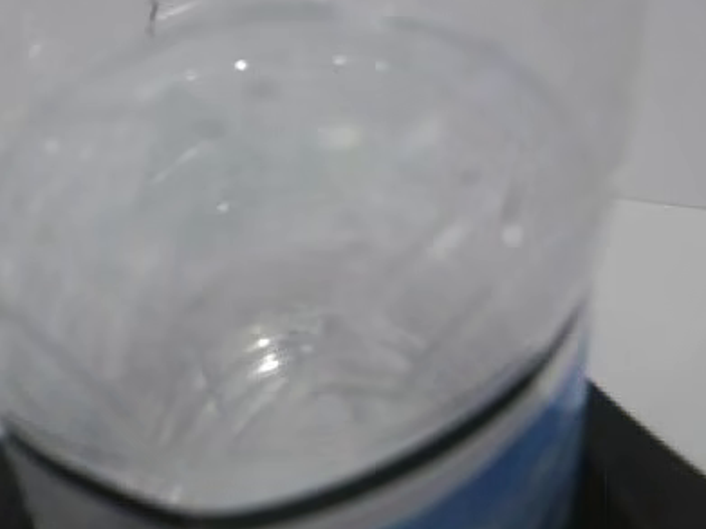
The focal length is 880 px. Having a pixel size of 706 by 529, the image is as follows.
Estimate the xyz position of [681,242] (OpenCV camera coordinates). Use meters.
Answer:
(0.184, -0.013, 0.506)

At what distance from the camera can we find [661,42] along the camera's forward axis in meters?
0.468

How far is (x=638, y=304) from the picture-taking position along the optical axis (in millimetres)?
453

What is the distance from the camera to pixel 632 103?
1.603 feet

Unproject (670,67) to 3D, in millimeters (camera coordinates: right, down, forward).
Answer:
(170, -106, 477)

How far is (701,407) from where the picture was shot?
397 millimetres

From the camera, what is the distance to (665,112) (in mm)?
493

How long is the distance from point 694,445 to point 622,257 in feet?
0.440

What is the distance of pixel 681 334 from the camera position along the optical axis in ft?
1.432

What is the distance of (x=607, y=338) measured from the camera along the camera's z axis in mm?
427

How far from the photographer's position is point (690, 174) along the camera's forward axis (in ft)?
1.693

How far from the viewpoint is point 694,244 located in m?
0.506

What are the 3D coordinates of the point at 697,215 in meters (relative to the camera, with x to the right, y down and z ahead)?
(0.203, -0.029, 0.532)
